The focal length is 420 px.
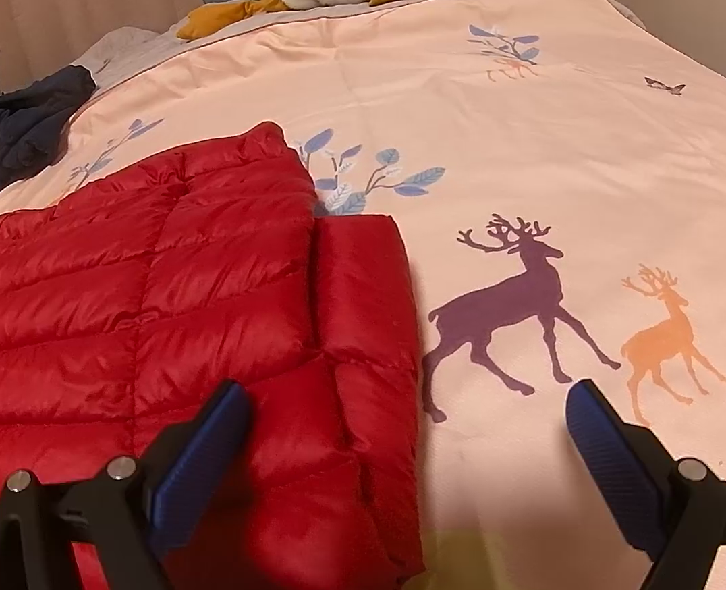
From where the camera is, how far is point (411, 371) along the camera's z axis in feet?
0.46

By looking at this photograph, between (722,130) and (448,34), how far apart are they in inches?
17.20

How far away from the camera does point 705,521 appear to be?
4.6cm

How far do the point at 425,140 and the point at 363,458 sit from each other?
0.867 ft

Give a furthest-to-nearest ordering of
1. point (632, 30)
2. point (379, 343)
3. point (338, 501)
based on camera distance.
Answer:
point (632, 30) > point (379, 343) > point (338, 501)

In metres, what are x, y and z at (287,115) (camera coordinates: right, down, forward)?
(-0.085, -0.193, 0.419)

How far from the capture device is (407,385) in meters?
0.14

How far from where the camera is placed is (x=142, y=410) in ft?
0.39

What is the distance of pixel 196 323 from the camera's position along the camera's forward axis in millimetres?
135

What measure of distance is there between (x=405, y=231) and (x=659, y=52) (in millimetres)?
493

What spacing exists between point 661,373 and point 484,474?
0.288ft

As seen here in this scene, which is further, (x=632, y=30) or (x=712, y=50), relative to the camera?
(x=712, y=50)

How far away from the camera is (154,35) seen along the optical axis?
1105 mm

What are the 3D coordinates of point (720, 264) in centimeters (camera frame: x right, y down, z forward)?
(19.6, -1.3, 16.7)

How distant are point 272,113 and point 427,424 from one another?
0.40 metres

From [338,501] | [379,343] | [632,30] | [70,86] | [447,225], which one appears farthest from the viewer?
[70,86]

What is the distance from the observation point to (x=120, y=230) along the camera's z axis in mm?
167

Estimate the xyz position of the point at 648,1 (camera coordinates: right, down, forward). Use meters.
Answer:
(0.790, -0.829, 0.742)

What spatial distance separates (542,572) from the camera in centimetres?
10.6

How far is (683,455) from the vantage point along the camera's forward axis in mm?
116

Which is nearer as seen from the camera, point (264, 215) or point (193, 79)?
point (264, 215)

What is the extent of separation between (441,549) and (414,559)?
22mm

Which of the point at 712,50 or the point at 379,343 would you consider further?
the point at 712,50
